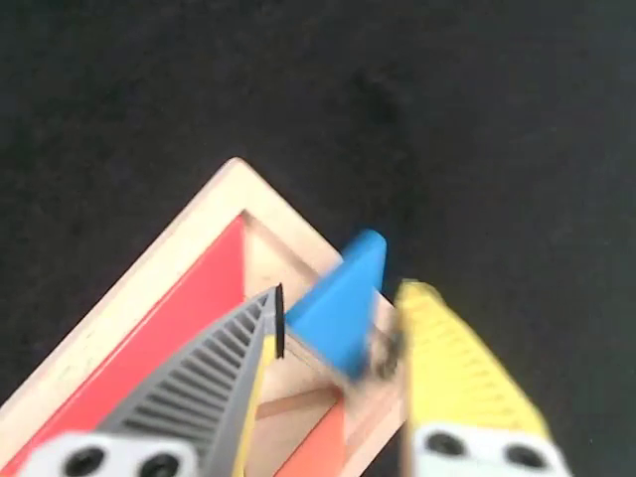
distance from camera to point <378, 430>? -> The estimated depth of point <378, 430> from the camera is 17.9 centimetres.
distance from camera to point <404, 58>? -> The estimated depth of point <404, 58> from the camera is 15.7 centimetres.
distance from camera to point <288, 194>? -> The estimated depth of point <288, 194> from the camera is 14.8 centimetres.
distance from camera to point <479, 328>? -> The estimated depth of point <479, 328> from the camera is 19.3 centimetres.
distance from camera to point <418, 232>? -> The estimated depth of point <418, 232> from the camera is 17.1 centimetres.
